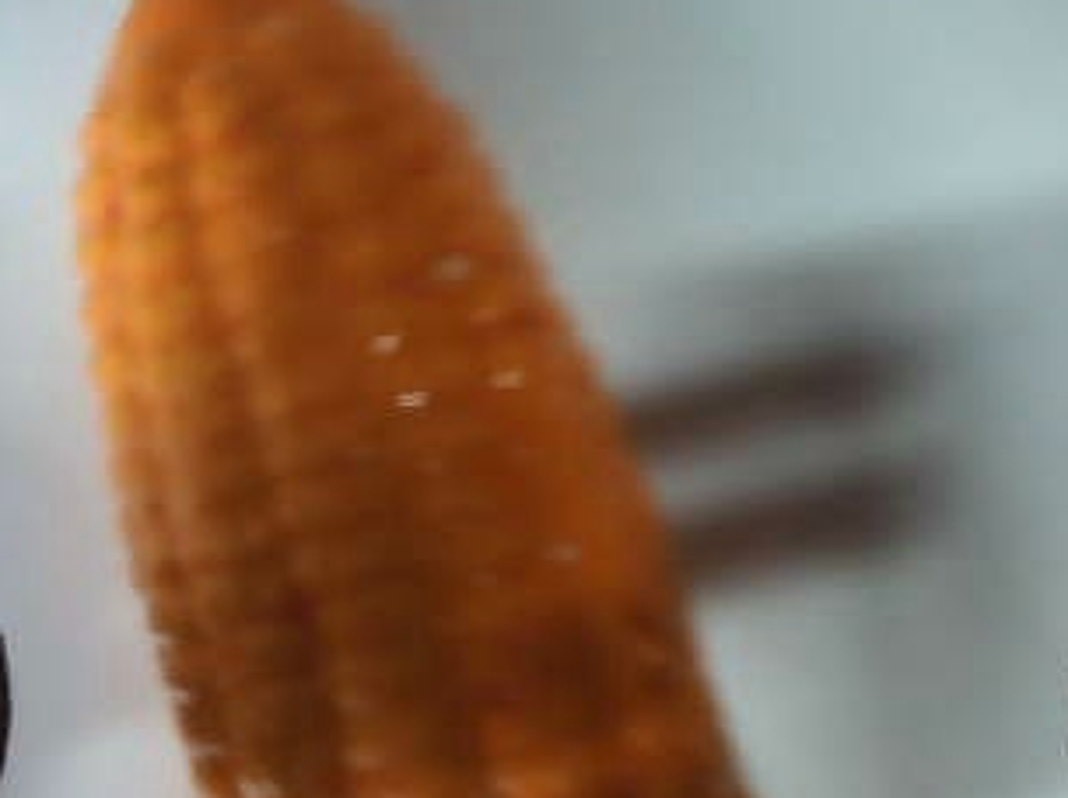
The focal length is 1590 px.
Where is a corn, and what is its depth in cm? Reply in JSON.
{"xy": [460, 684], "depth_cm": 10.4}
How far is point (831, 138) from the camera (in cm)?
16.5
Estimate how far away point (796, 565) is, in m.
0.17
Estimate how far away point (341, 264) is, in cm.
10.8
